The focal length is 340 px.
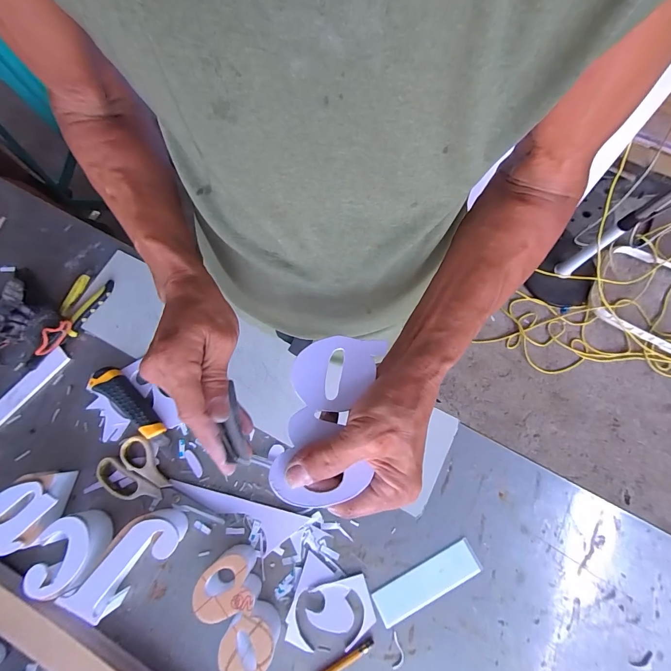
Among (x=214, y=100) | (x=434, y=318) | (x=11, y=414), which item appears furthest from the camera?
(x=11, y=414)

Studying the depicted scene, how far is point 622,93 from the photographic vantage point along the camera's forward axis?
204 millimetres

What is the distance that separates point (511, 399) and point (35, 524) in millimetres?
1260

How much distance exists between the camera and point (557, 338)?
4.106ft

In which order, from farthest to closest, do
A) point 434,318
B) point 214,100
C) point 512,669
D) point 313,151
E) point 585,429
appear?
point 585,429
point 512,669
point 434,318
point 313,151
point 214,100

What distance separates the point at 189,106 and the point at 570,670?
0.65 meters

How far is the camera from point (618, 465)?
1.15 metres

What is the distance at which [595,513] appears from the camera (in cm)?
43.3

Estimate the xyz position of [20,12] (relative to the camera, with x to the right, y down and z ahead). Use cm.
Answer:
(-20.7, -21.2, 22.4)

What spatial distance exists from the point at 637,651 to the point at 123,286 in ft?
2.74

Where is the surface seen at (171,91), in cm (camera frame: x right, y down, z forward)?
(-9.3, -13.8, 19.3)

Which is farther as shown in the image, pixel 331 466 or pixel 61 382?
pixel 61 382

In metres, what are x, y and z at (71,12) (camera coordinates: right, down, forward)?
(-0.147, -0.181, 0.191)

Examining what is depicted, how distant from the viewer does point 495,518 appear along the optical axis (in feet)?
1.43

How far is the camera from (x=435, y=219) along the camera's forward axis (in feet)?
0.93

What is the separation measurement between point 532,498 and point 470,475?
8.0 cm

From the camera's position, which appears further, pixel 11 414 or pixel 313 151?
pixel 11 414

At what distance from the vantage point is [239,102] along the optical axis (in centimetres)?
19.7

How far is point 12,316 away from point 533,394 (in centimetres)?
139.4

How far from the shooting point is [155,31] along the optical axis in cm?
16.7

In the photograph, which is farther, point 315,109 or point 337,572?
point 337,572

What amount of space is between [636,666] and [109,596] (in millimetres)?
611

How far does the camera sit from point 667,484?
1121mm
